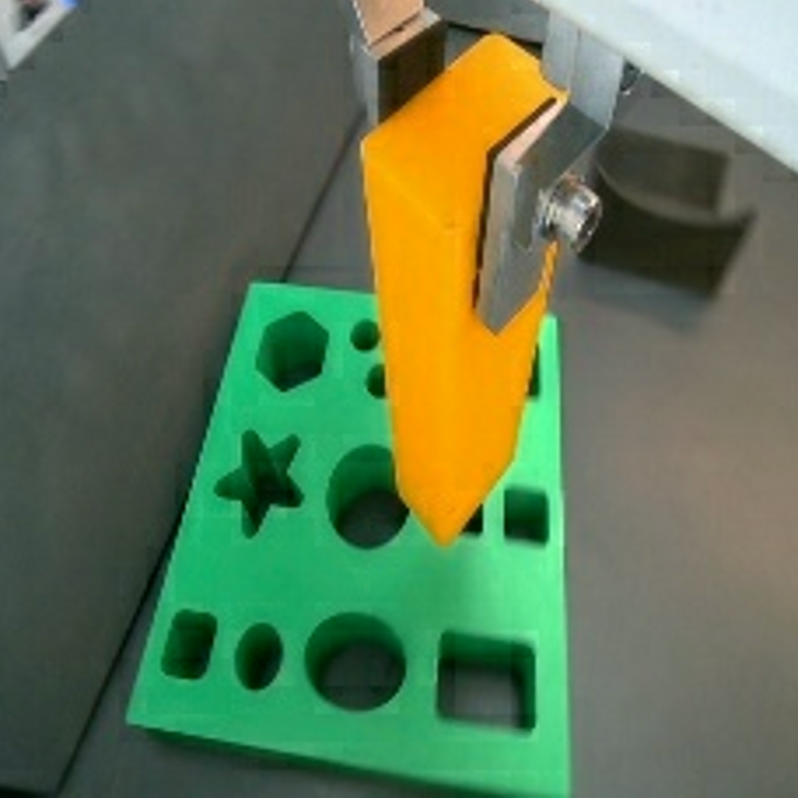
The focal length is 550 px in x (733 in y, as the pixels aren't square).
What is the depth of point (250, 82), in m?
0.48
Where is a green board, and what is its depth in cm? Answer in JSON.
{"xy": [302, 614], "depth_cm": 30.8}
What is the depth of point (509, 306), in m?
0.14
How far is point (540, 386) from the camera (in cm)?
37.3
